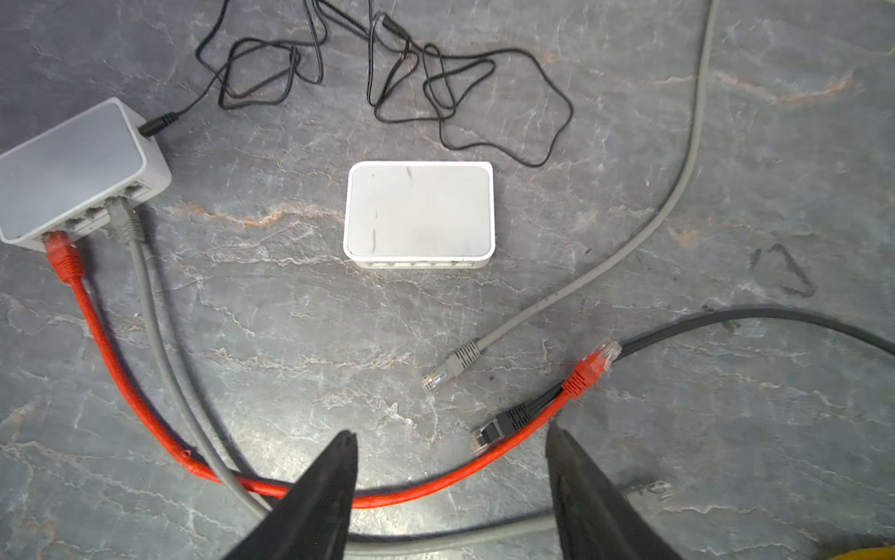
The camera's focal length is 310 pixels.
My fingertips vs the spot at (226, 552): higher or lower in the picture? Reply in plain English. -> The fingertips are higher in the picture.
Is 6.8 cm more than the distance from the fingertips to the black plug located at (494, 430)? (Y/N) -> N.
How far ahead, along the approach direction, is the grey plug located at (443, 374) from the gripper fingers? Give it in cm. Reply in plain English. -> It's 9.5 cm.
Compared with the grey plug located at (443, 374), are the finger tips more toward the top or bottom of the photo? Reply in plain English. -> The finger tips are nearer the bottom of the photo than the grey plug located at (443, 374).
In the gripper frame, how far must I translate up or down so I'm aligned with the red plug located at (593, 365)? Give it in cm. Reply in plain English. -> In the gripper's frame, the vertical correction needed to align with the red plug located at (593, 365) is 5.9 cm down.
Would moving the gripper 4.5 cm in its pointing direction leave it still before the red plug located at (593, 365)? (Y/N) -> Y.
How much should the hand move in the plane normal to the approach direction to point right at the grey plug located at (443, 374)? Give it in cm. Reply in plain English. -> In the gripper's frame, pointing the fingers straight at the grey plug located at (443, 374) calls for a shift of 0.4 cm to the left and 6.4 cm down.
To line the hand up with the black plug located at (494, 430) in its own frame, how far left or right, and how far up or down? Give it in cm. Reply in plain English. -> Go 3.0 cm to the right and 9.2 cm down.
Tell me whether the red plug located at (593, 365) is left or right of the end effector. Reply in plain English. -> For the red plug located at (593, 365), it's right.
